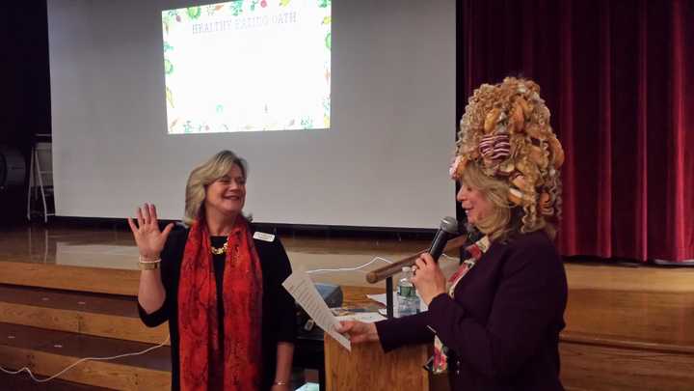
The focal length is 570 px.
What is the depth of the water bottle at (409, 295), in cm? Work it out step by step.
Opposite edges: (407, 266), (409, 315)
Real size ≈ 15.0 cm
Size in pixels = √((409 − 407)² + (315 − 266)²) = 49 px
Distance = focal length × real size ÷ size in pixels = 570 × 15.0 ÷ 49 = 174.5 cm
